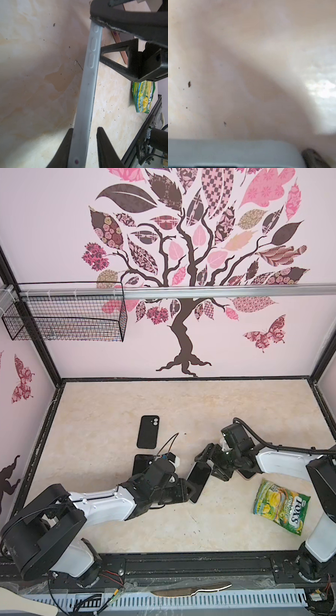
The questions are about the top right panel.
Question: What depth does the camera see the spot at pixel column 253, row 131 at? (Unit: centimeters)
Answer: 12.2 cm

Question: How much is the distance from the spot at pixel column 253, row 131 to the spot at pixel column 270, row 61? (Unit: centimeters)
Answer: 4.4 cm

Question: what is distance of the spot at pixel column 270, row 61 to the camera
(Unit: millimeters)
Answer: 91 mm

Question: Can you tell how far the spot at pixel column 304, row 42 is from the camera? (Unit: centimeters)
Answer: 7.9 cm

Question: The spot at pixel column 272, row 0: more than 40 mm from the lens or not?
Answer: yes

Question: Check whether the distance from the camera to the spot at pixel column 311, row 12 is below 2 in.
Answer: no

